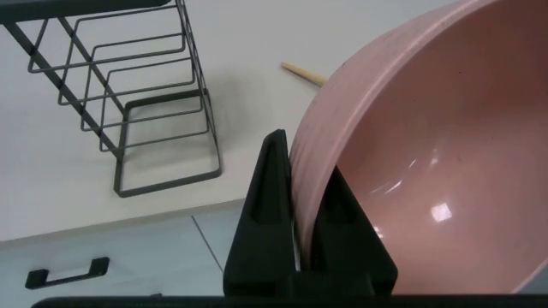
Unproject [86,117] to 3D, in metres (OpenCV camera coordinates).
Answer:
(-0.183, -0.041, 0.276)

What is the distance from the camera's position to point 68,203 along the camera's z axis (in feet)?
0.995

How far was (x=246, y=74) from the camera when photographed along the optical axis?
0.446m

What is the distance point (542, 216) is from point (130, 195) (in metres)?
0.332

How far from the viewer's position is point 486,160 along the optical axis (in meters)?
0.152

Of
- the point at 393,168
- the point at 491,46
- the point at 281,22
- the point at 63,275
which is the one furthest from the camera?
the point at 281,22

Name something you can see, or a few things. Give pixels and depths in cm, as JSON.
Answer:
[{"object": "pink bowl", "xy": [428, 154], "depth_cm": 15.7}]

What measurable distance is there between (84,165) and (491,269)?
0.394 m

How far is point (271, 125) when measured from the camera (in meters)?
0.367

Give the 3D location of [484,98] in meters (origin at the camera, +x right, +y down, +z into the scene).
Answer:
(0.108, -0.030, 0.140)

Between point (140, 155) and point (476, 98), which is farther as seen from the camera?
point (140, 155)

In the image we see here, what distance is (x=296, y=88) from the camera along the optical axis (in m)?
0.416

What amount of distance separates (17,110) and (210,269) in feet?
1.263

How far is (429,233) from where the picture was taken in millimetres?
157

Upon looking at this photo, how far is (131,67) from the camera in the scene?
0.465 metres

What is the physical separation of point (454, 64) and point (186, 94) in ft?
1.142

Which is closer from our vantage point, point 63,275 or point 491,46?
point 491,46

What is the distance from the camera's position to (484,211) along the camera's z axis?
153 mm
